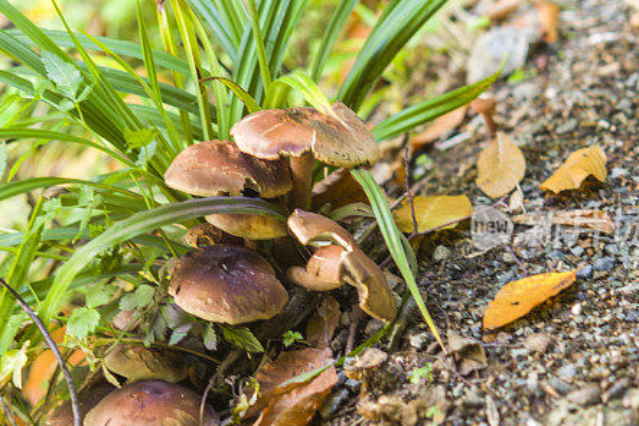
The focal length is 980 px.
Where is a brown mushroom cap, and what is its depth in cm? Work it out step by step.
Position in the image: (307, 135)
Opposite edges: (230, 130), (377, 143)
Size in the image = sqrt((377 - 230)^2 + (143 - 130)^2) = 148 px
True size ≈ 5.5 cm
Distance = focal length * true size / size in the image = 980 * 5.5 / 148 = 36.4 cm
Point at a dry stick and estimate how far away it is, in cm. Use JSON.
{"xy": [5, 283], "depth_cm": 37.1}
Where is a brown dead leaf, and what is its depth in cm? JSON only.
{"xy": [279, 419], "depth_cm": 37.6}
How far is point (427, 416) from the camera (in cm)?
36.6
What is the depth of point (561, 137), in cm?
50.3
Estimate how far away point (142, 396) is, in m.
0.388
